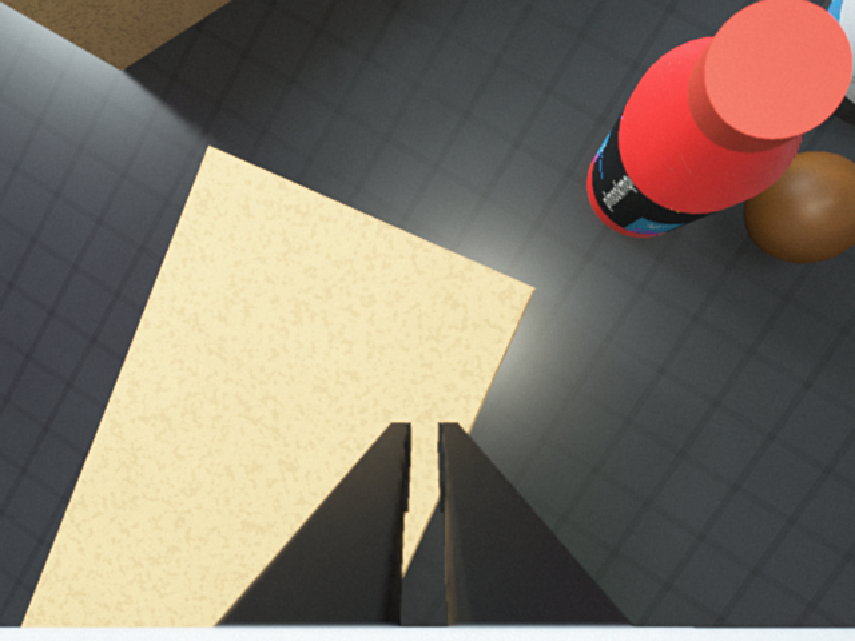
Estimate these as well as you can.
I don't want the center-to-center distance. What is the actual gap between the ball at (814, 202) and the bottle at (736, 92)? 1.3 centimetres.
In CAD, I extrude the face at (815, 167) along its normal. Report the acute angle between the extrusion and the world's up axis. 40°.
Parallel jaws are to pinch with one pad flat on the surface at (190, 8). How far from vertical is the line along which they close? 90°.
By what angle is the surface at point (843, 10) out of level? 90°.
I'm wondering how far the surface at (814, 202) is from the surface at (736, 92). 10.7 centimetres.
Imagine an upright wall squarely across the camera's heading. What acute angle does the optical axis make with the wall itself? 8°.
